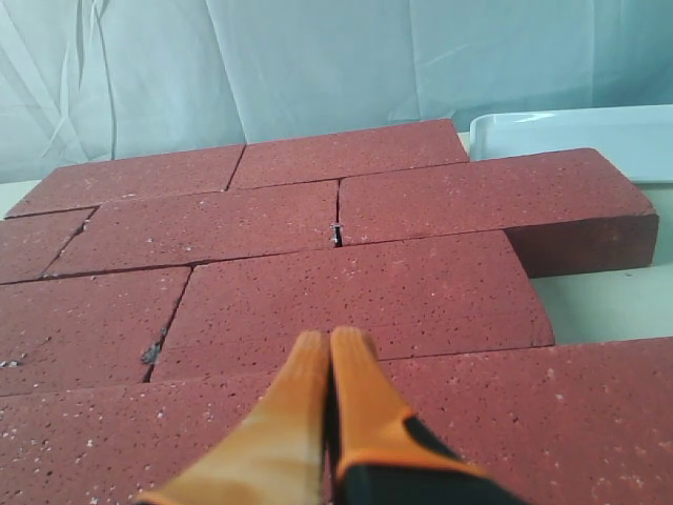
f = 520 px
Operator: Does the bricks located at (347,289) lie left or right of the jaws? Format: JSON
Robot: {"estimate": "right"}
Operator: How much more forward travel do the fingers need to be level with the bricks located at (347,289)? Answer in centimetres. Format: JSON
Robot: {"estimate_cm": 21.8}
